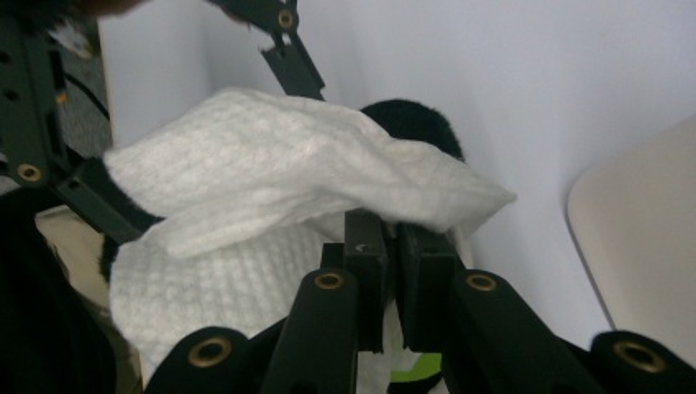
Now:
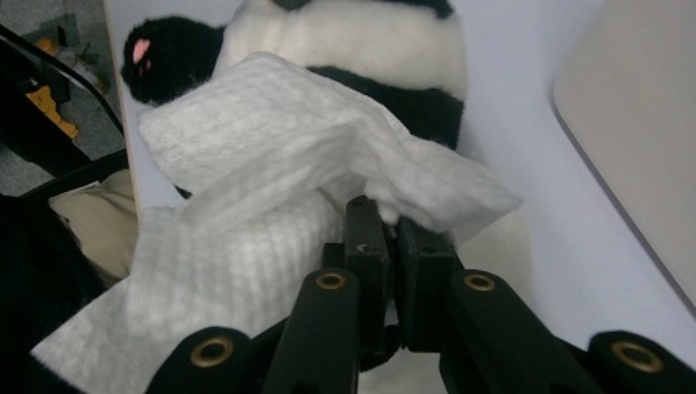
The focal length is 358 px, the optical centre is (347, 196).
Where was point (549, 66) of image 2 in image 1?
[566, 166]
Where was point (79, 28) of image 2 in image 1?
out of view
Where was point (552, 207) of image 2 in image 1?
[548, 322]
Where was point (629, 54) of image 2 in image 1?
[653, 221]
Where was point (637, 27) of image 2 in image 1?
[667, 203]
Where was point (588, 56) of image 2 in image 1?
[610, 194]
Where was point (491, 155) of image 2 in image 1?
[496, 258]
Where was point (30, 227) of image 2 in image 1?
[16, 259]
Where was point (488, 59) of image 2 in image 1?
[506, 150]
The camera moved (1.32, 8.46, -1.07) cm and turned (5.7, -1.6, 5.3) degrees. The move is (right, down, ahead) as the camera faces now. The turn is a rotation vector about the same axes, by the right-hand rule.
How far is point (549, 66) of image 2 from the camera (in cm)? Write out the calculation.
In image 1: (566, 166)
Lens distortion: small
With the camera's turn undone = (566, 166) rotated by (-5.7, 1.6, -5.3) degrees = (576, 181)
Shift in y = 181 - 66 = 115 px
Pixels from centre = 181 - 196 = -15 px
Depth = (focal length * move down - pixels from centre * move ahead) / shift = (358 * 8.46 - (-15) * (-1.07)) / 115 = (3028.68 - 16.05) / 115 = 3012.63 / 115 = 26.2 cm
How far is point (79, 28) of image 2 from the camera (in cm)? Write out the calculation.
In image 1: out of view, so can't triangulate
Depth by eye ≈ 119.7 cm
